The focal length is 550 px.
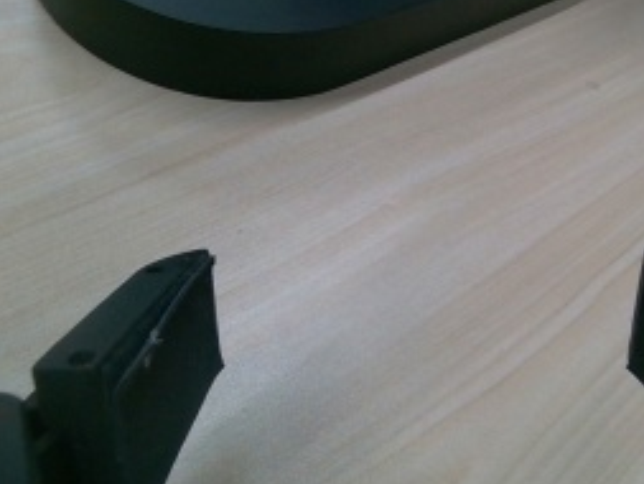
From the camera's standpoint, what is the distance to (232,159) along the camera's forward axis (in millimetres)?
183

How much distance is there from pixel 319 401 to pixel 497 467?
2.01 inches

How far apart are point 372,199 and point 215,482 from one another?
9.7 cm

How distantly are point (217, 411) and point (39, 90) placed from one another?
11.8cm

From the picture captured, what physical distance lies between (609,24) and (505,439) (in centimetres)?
22.3

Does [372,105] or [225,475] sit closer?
[225,475]

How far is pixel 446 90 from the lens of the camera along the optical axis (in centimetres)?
21.8

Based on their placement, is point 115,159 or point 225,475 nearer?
point 225,475

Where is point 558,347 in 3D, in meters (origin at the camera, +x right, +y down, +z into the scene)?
(0.074, 0.033, 0.166)

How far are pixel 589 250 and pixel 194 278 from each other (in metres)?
0.15

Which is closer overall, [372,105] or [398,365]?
[398,365]

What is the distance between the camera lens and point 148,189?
6.76 inches

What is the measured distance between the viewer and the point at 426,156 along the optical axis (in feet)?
0.65

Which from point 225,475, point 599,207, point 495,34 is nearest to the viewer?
point 225,475

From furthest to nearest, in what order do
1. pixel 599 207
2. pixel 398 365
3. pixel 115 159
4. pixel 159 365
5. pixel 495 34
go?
pixel 495 34 → pixel 599 207 → pixel 115 159 → pixel 398 365 → pixel 159 365

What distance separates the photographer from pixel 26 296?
0.490 feet

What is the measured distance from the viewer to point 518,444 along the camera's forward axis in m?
0.15

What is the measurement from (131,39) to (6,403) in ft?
0.46

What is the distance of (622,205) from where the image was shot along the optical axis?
202 mm

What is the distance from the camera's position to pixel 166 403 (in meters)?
0.08

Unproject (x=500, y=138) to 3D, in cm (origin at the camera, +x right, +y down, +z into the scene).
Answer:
(6.9, -4.0, 20.9)

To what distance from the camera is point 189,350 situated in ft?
0.29

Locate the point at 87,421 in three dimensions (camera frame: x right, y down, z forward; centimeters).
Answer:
(-2.7, 2.1, 6.7)
